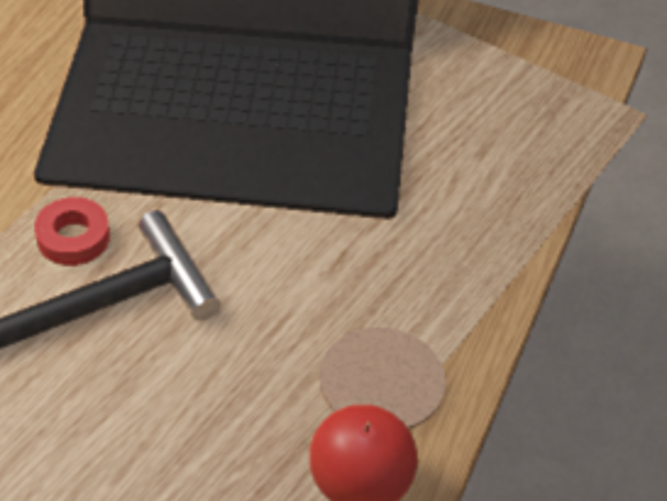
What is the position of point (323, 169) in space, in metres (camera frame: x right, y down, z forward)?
(-0.010, -0.073, 1.112)

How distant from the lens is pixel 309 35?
1224mm

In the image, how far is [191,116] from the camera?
1.149m

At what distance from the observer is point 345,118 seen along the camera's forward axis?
3.794 ft

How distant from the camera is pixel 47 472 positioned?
0.904 meters

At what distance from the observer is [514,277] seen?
1056 mm

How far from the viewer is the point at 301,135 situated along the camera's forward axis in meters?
1.140

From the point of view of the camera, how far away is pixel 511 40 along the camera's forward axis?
126.2cm

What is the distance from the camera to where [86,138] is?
1.125 metres

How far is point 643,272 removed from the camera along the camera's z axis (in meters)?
2.091

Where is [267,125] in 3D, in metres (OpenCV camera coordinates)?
(-0.063, -0.116, 1.147)
